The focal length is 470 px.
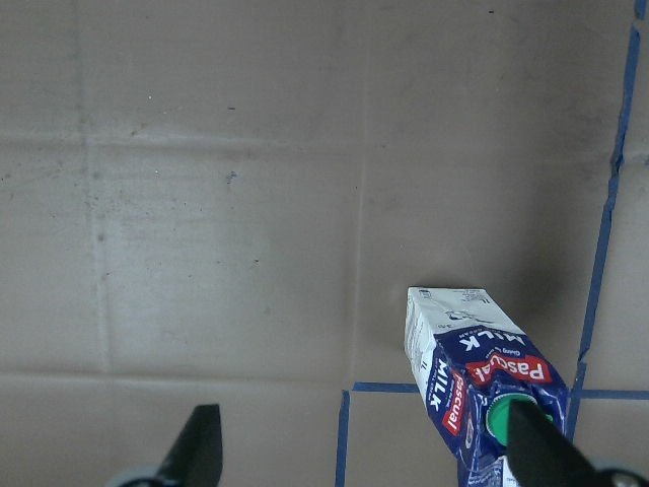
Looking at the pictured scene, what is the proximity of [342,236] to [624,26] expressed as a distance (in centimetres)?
30.1

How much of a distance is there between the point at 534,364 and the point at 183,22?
1.253ft

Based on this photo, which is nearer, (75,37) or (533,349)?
(533,349)

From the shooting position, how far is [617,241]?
0.441 meters

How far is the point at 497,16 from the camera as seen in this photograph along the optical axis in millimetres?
397

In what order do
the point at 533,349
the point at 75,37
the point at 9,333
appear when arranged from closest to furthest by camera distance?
the point at 533,349 → the point at 75,37 → the point at 9,333

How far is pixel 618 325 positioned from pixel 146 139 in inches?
18.98

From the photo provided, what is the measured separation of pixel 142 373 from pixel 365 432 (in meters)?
0.237

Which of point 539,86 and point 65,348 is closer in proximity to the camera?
point 539,86

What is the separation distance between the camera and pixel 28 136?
425 millimetres

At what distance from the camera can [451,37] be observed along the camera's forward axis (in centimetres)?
40.2

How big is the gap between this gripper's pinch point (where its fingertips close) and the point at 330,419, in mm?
351

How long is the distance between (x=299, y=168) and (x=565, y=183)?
0.243 m

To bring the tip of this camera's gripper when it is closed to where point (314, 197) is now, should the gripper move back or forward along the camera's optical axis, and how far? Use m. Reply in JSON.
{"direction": "forward", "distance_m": 0.274}

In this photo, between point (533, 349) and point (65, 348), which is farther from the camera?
point (65, 348)

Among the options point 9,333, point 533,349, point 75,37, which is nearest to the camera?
point 533,349

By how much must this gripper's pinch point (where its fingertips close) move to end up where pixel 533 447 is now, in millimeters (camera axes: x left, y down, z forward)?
(-44, -3, -34)

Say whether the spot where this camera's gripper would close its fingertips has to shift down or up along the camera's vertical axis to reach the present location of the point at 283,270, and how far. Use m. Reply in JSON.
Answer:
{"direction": "up", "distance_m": 0.034}

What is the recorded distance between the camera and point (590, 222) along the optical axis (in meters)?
0.437

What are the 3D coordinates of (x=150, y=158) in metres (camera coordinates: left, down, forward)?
(0.159, -0.079, 0.428)

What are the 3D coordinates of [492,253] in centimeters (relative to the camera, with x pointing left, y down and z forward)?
(-15.7, 0.8, 44.5)

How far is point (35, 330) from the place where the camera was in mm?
469

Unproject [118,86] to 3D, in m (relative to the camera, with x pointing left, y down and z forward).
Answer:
(0.183, -0.139, 0.414)

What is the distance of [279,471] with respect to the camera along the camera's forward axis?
1.654 feet

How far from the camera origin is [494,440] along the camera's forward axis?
284mm

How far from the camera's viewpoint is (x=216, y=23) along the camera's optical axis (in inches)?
15.79

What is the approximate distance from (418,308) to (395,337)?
72mm
